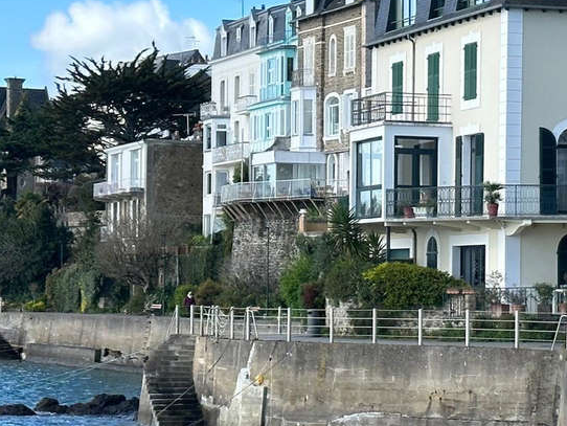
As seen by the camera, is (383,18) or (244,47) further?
(244,47)

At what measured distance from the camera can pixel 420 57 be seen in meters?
48.1

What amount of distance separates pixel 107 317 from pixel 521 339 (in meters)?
31.9

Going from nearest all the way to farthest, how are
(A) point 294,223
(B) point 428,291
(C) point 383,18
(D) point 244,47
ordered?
(B) point 428,291 → (C) point 383,18 → (A) point 294,223 → (D) point 244,47

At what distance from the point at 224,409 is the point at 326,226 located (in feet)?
61.0

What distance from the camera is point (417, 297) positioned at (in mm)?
40970

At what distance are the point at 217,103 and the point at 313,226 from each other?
21194 millimetres

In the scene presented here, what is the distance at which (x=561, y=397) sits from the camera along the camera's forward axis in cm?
2999

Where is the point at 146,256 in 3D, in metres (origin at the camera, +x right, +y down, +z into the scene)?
(-6.18, 1.99, 71.01)

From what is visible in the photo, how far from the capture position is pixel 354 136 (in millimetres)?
48168

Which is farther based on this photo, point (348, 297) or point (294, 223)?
point (294, 223)

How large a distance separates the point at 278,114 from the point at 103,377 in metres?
13.9

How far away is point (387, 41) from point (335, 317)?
1191 centimetres

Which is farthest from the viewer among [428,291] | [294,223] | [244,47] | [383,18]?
[244,47]

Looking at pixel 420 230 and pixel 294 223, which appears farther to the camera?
pixel 294 223

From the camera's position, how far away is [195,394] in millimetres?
40096

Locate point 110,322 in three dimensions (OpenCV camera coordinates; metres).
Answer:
(-7.16, 4.55, 64.79)

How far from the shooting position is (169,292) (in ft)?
223

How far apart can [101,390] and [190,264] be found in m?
15.6

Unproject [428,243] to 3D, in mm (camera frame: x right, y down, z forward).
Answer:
(4395, 919, 47286)

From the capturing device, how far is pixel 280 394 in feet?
118

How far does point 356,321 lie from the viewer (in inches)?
1590

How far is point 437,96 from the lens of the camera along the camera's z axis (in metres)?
46.7
